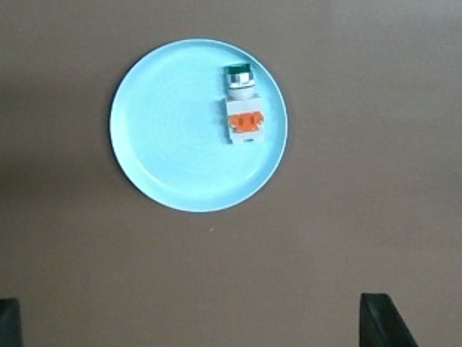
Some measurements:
Give the 3D distance separating the small white-and-orange block near (x=245, y=119) and the blue plate near (x=182, y=154).
(A) 4 centimeters
(B) 8 centimeters
Answer: B
Compared to 30 centimeters, is the blue plate near (x=182, y=154) wider?
(A) No
(B) Yes
Answer: A
i need the depth for the blue plate near (x=182, y=154)
(A) 112 centimeters
(B) 62 centimeters
Answer: B
